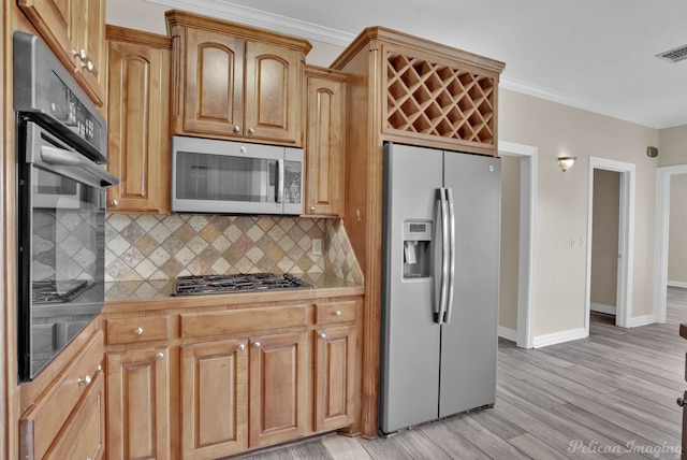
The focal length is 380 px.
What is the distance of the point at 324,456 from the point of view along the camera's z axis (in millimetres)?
2184

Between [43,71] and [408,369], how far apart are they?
2245 millimetres

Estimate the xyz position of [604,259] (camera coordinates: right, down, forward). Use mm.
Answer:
(4083, 461, 5863)

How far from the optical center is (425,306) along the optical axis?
241cm

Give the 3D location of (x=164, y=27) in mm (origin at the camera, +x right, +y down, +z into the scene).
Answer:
(-1183, -1339, 2484)

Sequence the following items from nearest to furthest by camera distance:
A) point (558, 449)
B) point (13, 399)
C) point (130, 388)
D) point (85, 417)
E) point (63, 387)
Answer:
1. point (13, 399)
2. point (63, 387)
3. point (85, 417)
4. point (130, 388)
5. point (558, 449)

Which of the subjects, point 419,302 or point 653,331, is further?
point 653,331

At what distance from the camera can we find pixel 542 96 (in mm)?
4121

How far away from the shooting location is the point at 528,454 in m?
2.21

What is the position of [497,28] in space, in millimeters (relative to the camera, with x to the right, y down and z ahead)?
(1177, -1538, 2869)

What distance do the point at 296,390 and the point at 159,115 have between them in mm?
1748

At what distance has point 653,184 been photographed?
5219 mm

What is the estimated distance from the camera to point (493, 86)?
2.76 metres

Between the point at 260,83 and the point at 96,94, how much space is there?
96 cm

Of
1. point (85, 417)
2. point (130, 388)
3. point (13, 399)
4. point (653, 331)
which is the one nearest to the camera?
point (13, 399)

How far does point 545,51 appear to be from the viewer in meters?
3.24

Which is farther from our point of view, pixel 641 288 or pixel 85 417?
pixel 641 288

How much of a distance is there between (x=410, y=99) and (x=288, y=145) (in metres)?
0.86

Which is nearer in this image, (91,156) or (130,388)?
(91,156)

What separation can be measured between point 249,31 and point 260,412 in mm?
2186

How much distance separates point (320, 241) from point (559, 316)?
313cm

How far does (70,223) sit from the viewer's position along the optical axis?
1141mm

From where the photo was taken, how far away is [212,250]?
2.57m
